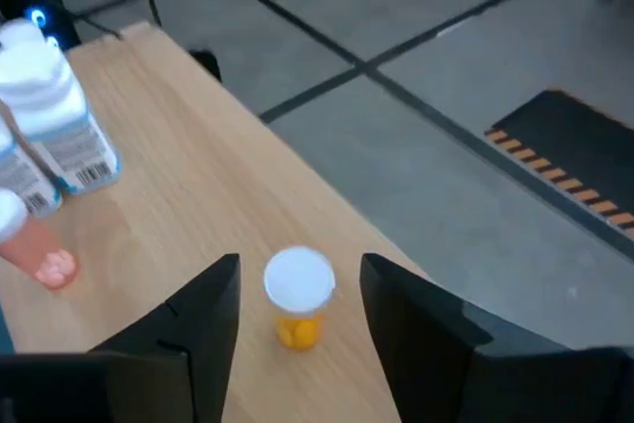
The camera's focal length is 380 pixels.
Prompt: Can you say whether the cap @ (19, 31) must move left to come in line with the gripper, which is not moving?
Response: no

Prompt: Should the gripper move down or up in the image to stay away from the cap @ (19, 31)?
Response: down

